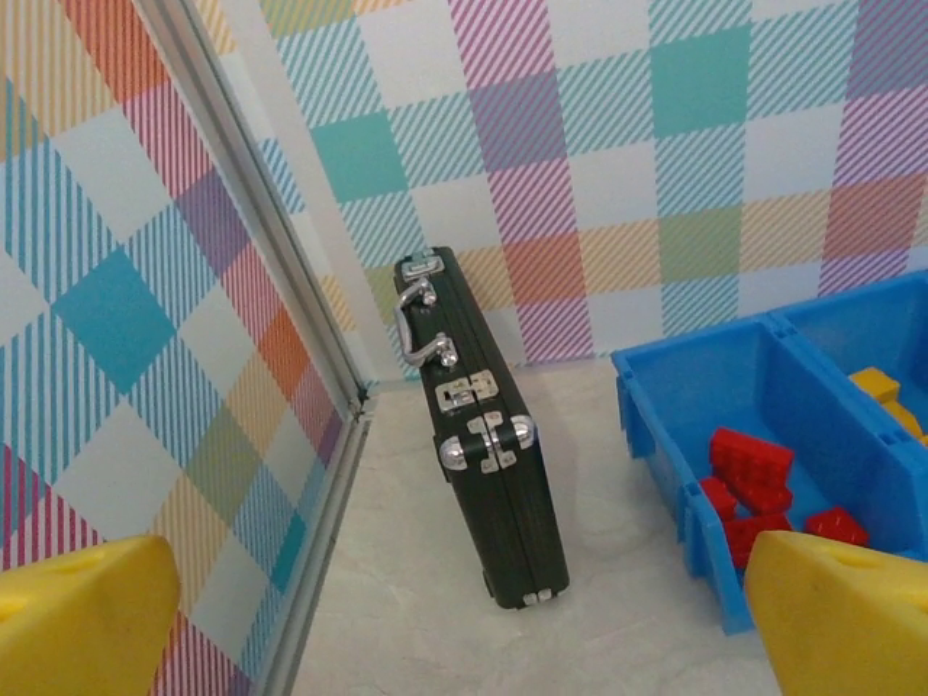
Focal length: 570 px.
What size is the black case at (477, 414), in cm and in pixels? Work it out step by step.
Real size: about 33.2 cm
Edges: (425, 253), (537, 600)
Size in the image = sqrt((537 - 425)^2 + (600 - 253)^2) = 365 px
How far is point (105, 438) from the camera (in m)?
0.414
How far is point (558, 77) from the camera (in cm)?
55.0
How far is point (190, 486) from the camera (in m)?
0.494
